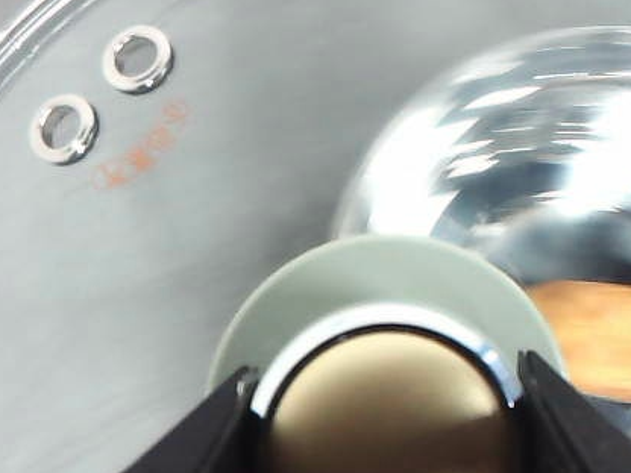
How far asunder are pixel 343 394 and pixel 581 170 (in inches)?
11.12

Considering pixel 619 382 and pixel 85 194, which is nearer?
pixel 619 382

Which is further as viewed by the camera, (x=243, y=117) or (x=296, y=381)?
(x=243, y=117)

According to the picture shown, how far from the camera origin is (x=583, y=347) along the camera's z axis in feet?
1.011

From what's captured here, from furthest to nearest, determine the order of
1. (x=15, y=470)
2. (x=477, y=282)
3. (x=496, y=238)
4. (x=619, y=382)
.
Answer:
(x=15, y=470)
(x=496, y=238)
(x=619, y=382)
(x=477, y=282)

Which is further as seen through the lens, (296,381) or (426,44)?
(426,44)

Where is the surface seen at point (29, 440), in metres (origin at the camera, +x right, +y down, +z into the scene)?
(-0.162, 0.116, 0.423)

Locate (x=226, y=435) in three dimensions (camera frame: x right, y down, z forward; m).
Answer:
(-0.011, 0.024, 0.088)

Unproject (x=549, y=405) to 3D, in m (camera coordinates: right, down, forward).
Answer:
(0.031, 0.022, 0.088)

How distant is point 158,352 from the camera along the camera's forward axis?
0.422m

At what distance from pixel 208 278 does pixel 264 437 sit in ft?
1.089

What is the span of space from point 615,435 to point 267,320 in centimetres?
6.1

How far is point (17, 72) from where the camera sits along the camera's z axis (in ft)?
0.752

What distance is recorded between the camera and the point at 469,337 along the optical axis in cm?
9.7

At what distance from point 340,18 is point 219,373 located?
0.356 metres

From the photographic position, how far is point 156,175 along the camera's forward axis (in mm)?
438

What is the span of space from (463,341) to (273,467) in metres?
0.031

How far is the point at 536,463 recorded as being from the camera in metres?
0.092

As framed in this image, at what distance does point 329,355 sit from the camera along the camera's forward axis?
9.8cm

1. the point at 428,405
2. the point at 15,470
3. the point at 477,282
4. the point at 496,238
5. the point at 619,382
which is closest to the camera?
the point at 428,405

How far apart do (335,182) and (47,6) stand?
23.3 cm

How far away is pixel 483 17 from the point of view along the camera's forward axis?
1.380 ft

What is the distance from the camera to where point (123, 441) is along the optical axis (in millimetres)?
417
